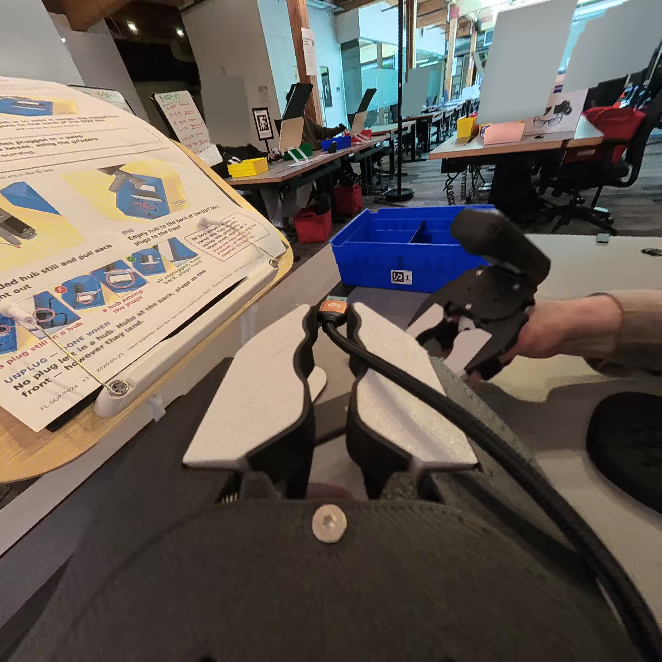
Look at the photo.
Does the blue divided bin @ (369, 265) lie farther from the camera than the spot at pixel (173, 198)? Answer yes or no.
Yes.

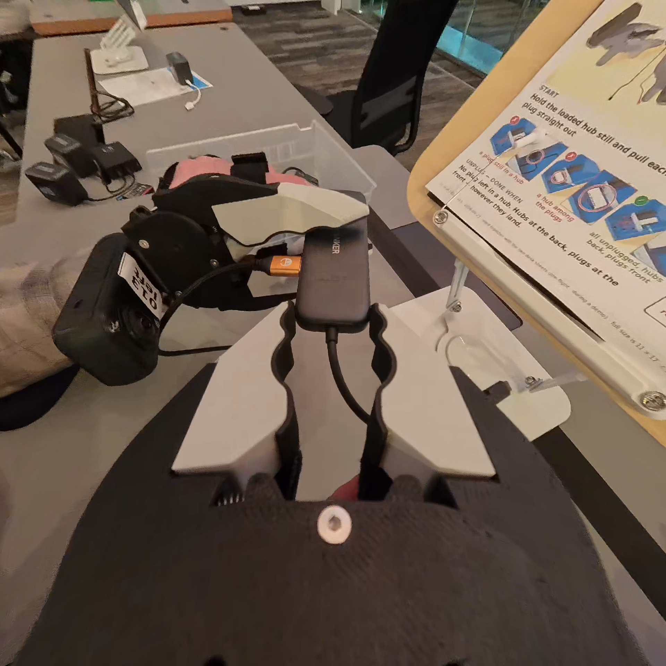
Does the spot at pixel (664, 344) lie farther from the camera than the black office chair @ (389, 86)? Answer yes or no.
No.

